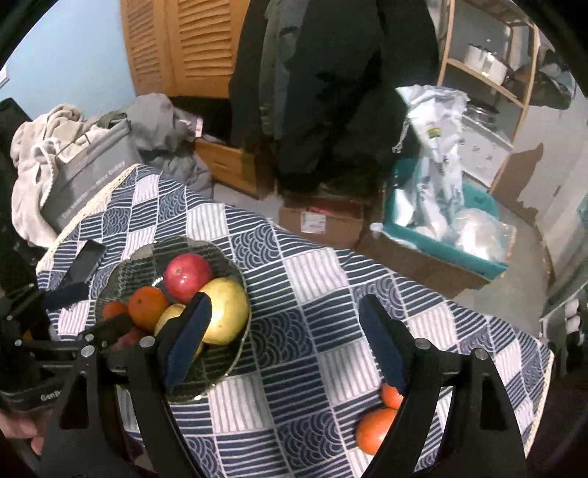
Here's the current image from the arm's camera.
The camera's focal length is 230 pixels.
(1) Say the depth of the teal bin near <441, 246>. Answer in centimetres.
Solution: 38.7 cm
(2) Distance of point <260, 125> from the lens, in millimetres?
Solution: 549 mm
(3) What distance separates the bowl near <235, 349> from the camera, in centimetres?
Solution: 23.2 cm
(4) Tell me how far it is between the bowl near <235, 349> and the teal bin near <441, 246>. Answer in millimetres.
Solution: 424 mm
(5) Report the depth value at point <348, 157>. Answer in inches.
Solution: 21.6 in
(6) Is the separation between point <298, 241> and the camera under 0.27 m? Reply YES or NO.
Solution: NO
